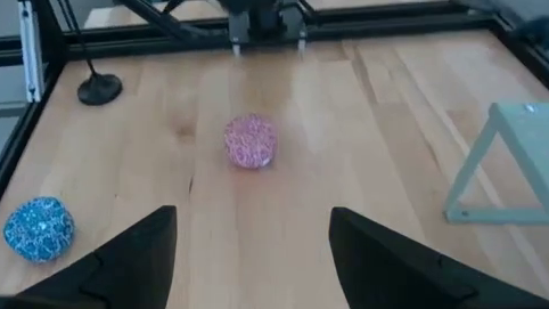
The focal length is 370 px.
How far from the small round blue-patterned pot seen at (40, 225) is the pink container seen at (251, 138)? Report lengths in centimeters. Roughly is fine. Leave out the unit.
24

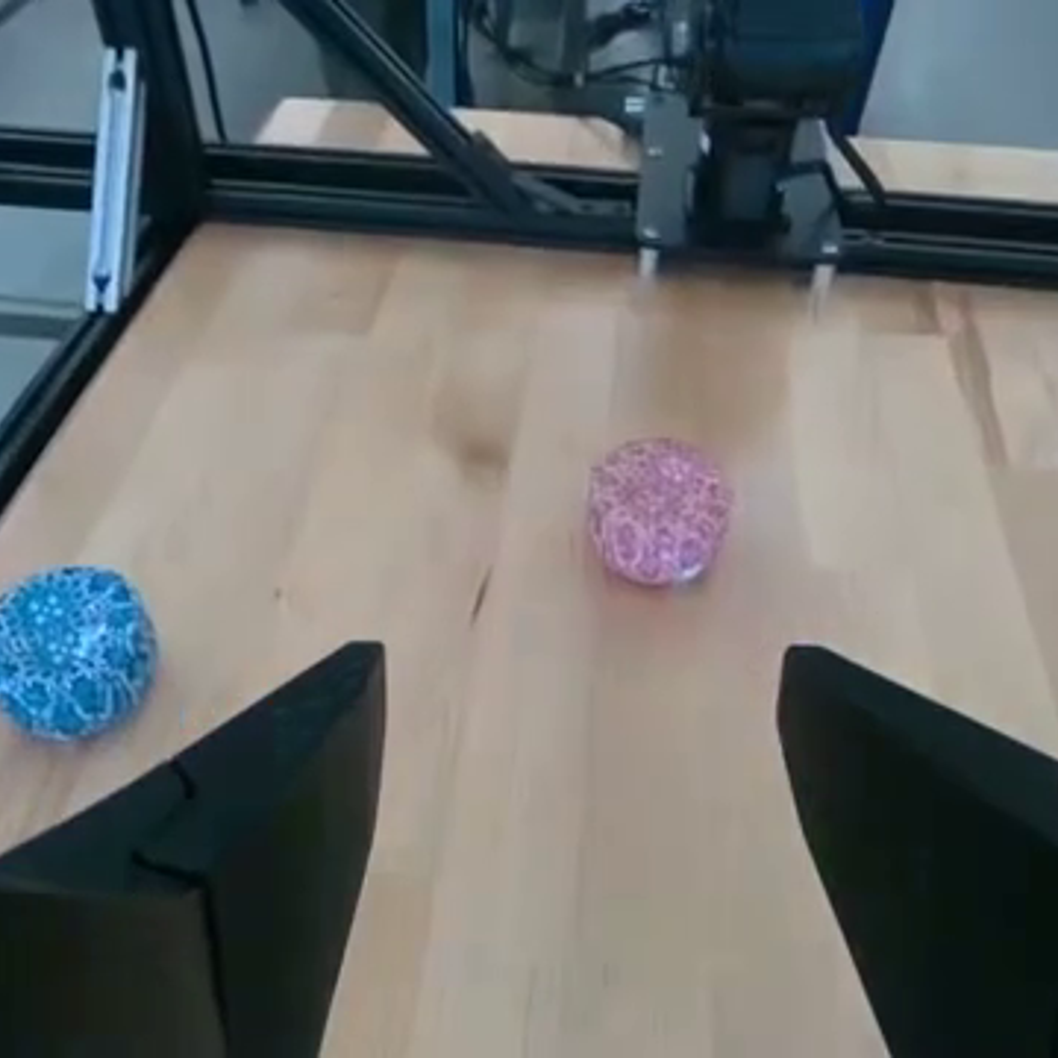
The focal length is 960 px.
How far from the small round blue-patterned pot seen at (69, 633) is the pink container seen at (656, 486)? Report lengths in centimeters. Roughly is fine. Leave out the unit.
24

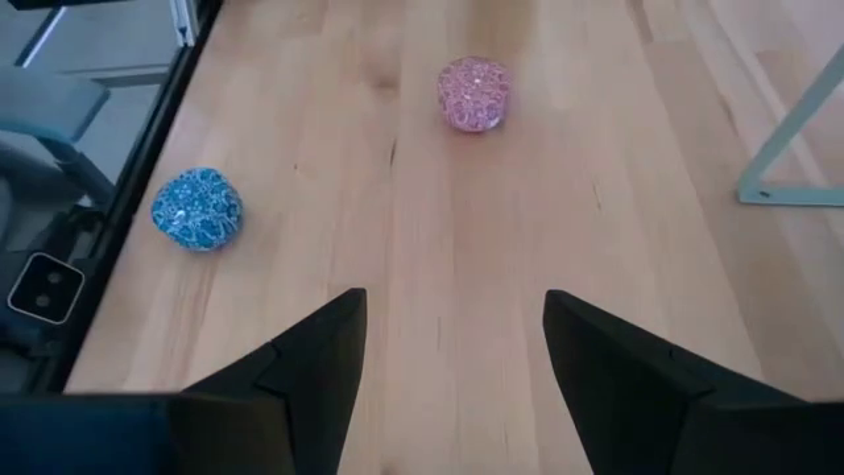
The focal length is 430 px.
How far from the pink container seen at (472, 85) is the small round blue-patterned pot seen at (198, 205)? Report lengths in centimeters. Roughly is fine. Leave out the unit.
24

